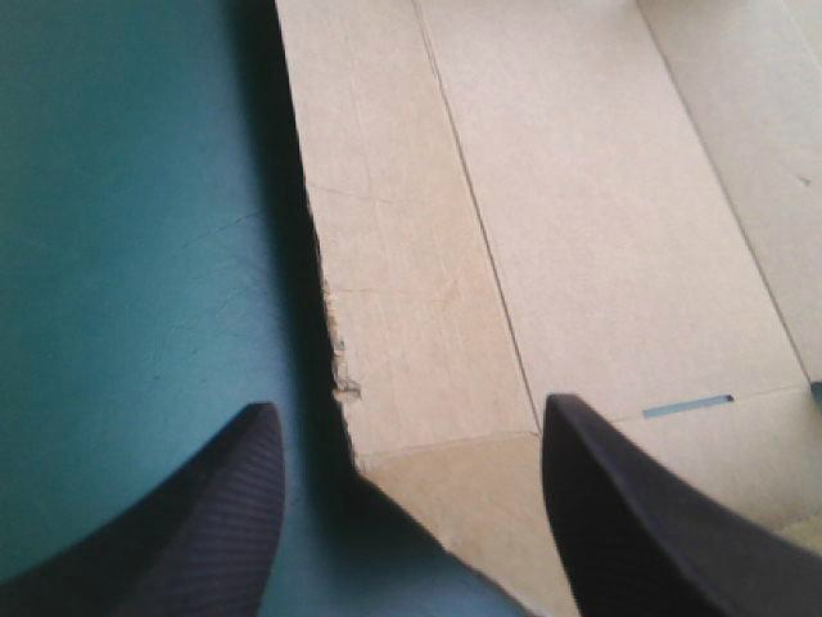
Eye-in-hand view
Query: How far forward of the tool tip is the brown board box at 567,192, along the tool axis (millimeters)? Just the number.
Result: 231
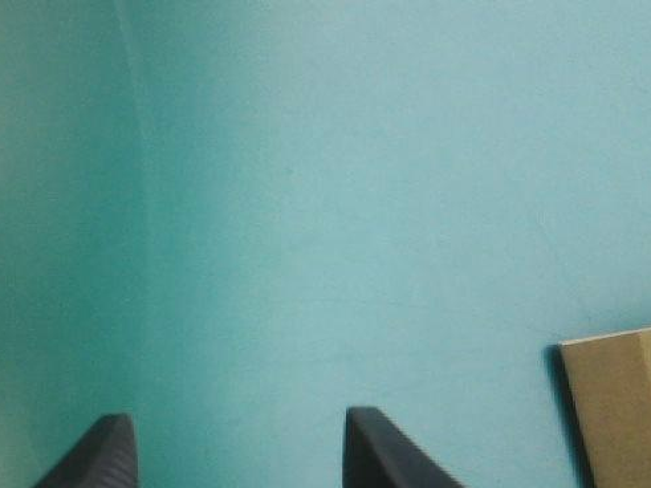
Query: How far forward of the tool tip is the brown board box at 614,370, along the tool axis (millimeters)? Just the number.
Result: 182
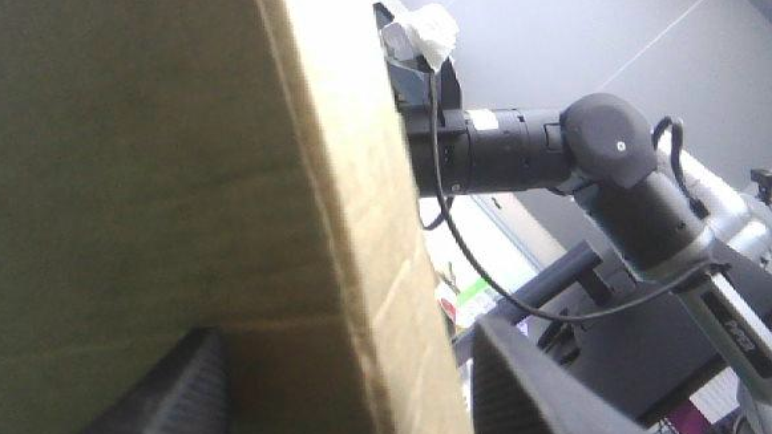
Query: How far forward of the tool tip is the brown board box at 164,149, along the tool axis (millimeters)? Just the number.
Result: 5
